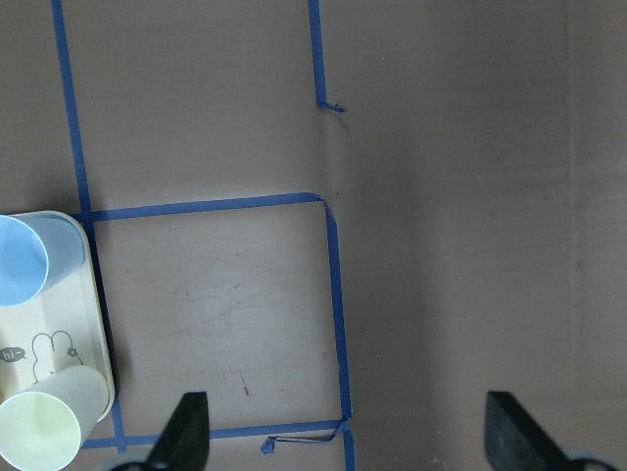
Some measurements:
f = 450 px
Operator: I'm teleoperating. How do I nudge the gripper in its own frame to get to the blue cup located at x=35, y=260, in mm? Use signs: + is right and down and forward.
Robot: [-292, -2, 288]
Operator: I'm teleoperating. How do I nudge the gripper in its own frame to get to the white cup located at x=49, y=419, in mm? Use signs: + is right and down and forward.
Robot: [-281, 157, 275]
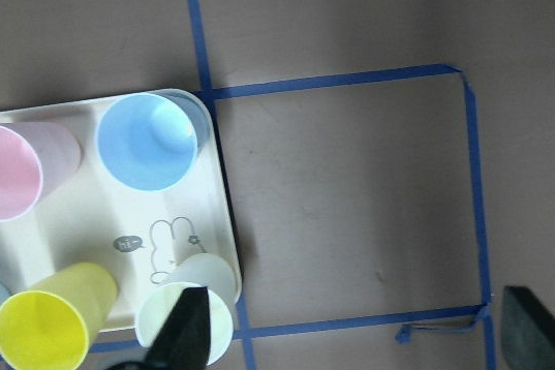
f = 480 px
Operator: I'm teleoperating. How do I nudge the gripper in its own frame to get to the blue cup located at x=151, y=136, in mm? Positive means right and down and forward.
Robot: [-172, -14, 282]
